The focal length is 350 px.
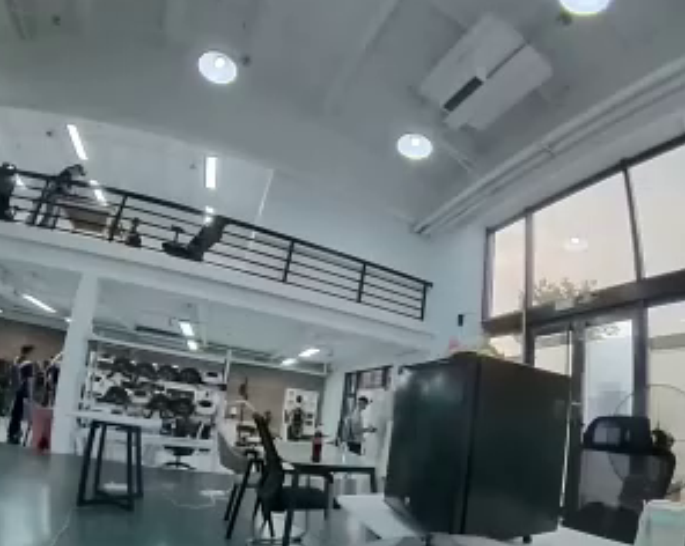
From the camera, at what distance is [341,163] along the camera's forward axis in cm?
653.7

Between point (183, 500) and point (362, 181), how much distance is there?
18.723 feet

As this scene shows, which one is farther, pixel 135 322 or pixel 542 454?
pixel 135 322

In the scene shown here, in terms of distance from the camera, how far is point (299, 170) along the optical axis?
6.340 metres

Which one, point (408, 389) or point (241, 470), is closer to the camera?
point (408, 389)

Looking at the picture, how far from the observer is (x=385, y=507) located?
0.966 metres

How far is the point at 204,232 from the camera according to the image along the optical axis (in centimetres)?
544.3

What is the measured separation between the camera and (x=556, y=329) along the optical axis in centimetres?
393.7

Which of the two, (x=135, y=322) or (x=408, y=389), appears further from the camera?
(x=135, y=322)

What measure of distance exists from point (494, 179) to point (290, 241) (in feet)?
11.026

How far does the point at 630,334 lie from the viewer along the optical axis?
296.0cm

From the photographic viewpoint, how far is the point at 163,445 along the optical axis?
4780 millimetres

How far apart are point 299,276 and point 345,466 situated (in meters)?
3.864

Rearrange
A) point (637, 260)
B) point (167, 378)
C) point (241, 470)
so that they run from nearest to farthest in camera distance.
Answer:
1. point (241, 470)
2. point (637, 260)
3. point (167, 378)

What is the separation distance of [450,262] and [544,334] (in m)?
2.583

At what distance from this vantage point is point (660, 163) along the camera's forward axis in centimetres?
320.5

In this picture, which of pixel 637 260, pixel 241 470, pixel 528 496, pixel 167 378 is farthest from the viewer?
pixel 167 378

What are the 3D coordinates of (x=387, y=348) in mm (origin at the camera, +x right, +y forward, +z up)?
(873, 6834, -1479)

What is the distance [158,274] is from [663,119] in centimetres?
647.6

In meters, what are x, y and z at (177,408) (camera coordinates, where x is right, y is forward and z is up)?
(-2.363, 4.553, -1.744)

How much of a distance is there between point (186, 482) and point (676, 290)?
5939mm

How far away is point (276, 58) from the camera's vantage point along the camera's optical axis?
17.424ft

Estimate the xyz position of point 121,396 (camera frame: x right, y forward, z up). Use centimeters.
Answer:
(-307.2, 436.1, -149.2)
